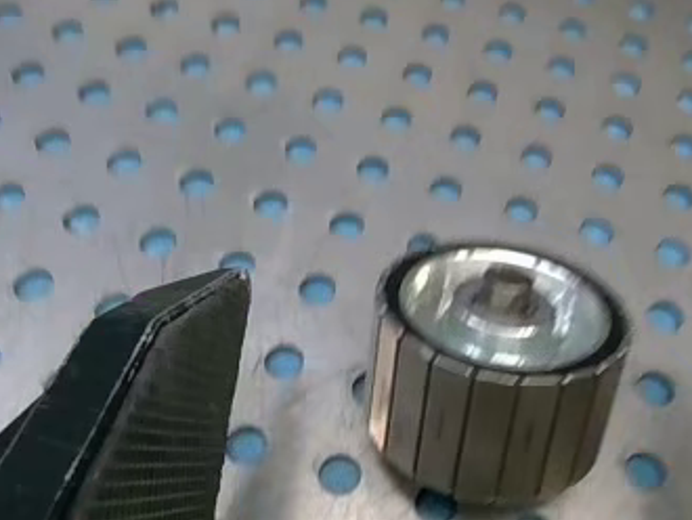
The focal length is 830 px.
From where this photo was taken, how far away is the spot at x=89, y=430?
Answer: About 67 mm
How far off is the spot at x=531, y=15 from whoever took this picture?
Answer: About 185 mm
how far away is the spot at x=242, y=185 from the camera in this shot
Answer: About 154 mm
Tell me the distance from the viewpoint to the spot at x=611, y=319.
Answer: About 109 mm
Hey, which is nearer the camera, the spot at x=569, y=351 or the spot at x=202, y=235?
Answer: The spot at x=569, y=351
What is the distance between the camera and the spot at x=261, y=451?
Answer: About 125 mm
